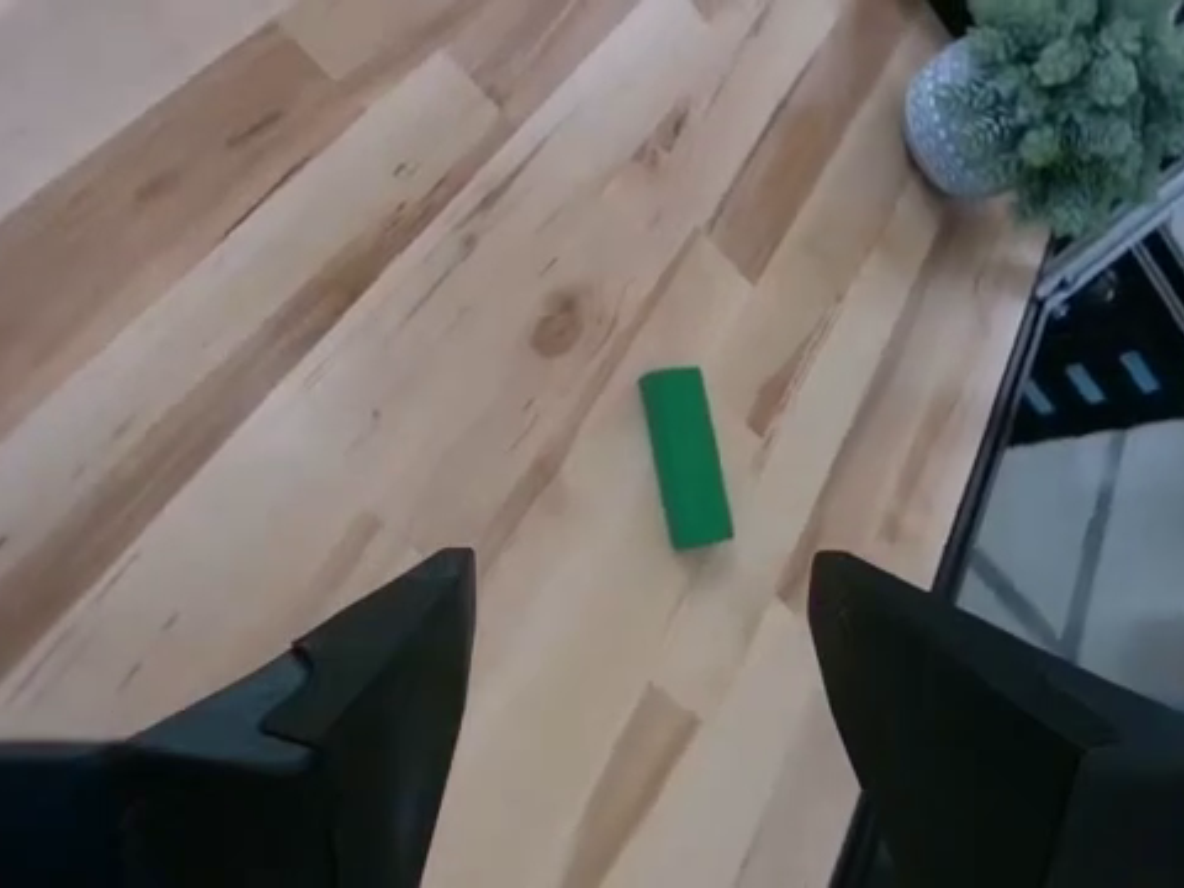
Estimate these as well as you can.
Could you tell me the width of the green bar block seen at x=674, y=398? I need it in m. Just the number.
0.028

